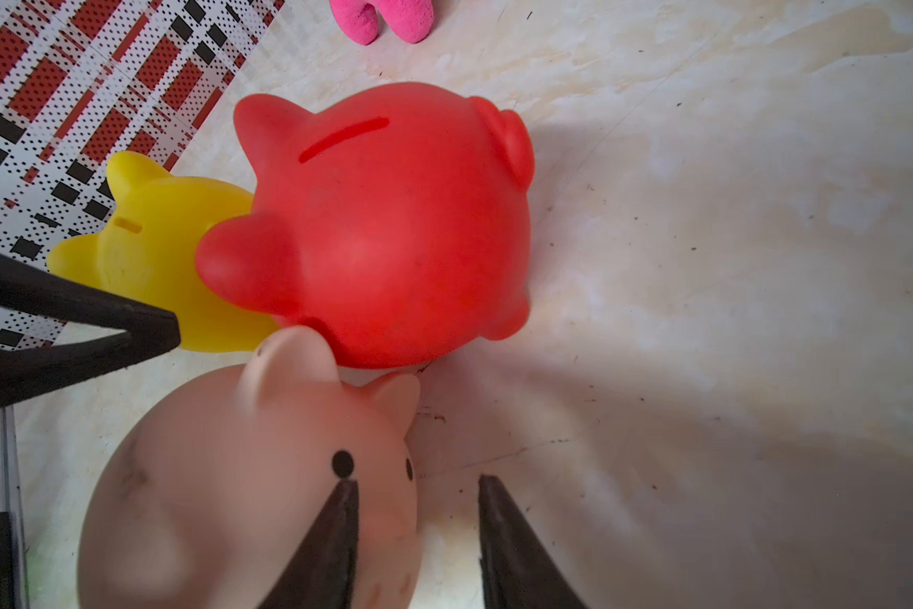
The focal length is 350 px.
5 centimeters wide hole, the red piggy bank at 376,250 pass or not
no
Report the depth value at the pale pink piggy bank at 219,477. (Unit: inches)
around 3.6 inches
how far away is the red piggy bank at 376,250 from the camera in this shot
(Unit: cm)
around 10.6 centimeters
